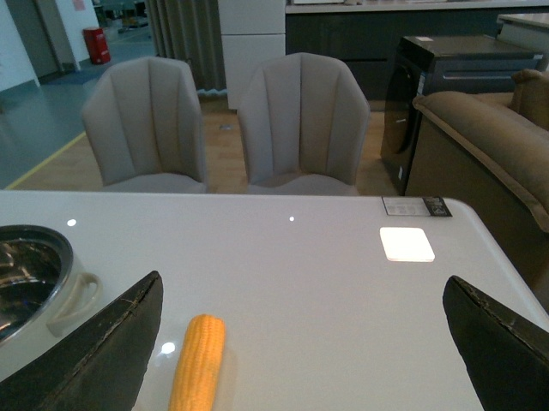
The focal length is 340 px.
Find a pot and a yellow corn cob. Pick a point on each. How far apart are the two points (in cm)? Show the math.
Pot: at (63, 299), depth ≈ 37.3 cm
Yellow corn cob: at (195, 381), depth ≈ 37.2 cm
Offset in the image plane ≈ 17.1 cm
Depth offset = 37.3 − 37.2 = 0.1 cm
Distance = √(offset in the image plane² + depth offset²) = √(17.1² + 0.1²) = 17.1 cm
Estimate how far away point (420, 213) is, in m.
0.743
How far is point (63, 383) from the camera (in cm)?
6.1
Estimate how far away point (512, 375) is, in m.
0.075
